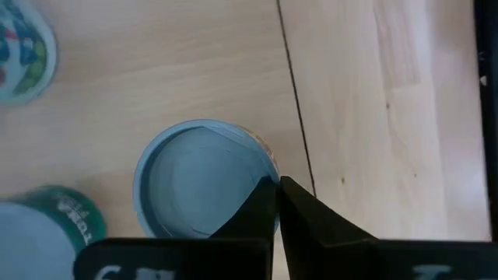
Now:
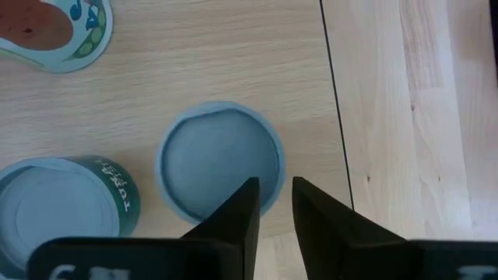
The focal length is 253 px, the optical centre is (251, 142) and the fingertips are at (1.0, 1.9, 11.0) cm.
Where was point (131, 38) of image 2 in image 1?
[77, 65]
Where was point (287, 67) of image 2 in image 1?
[248, 81]
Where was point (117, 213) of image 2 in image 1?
[73, 251]
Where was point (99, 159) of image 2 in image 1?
[58, 191]
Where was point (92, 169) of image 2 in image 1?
[44, 210]
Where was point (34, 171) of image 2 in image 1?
out of view
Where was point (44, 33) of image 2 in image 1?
out of view
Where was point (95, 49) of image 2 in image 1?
[39, 81]
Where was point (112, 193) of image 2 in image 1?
[67, 232]
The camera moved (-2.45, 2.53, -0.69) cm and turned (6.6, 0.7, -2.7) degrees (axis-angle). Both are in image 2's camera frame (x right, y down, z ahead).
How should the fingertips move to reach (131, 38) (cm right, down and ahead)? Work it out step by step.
In image 1: (77, 65)
Lens distortion: small
With the camera's turn undone = (77, 65) rotated by (-6.6, -0.7, 2.7) degrees = (81, 87)
Parallax in x = 81 − 131 = -50 px
Pixels from centre = 81 − 251 = -170 px
Depth = (focal length × move right − pixels from centre × move ahead) / parallax = (253 × (-2.45) − (-170) × (-0.69)) / (-50) = (-619.85 − 117.3) / (-50) = -737.15 / (-50) = 14.7 cm
Right of the camera = (x − centre x) × depth / focal length = (131 − 251) × 14.7 / 253 = -7.0 cm
Down from the camera = (y − centre y) × depth / focal length = (38 − 142) × 14.7 / 253 = -6.0 cm
From the fingertips = (right, down, depth) − fingertips = (-7.0, -6.0, 14.7) − (1.0, 1.9, 11.0) = (-8.0, -7.9, 3.7) cm
Between the fingers? no
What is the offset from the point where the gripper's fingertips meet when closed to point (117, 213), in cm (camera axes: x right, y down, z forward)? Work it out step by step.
In image 1: (73, 251)
Lens distortion: small
With the camera's turn undone = (73, 251) rotated by (-6.6, -0.7, 2.7) degrees = (52, 279)
Parallax in y = 279 − 213 = 66 px
Pixels from centre = 279 − 142 = 137 px
Depth = (focal length × move down − pixels from centre × move ahead) / parallax = (253 × 2.53 − 137 × (-0.69)) / 66 = (640.09 − (-94.53)) / 66 = 734.62 / 66 = 11.1 cm
Right of the camera = (x − centre x) × depth / focal length = (117 − 251) × 11.1 / 253 = -5.9 cm
Down from the camera = (y − centre y) × depth / focal length = (213 − 142) × 11.1 / 253 = 3.1 cm
From the fingertips = (right, down, depth) − fingertips = (-5.9, 3.1, 11.1) − (1.0, 1.9, 11.0) = (-6.9, 1.2, 0.1) cm
Between the fingers? no
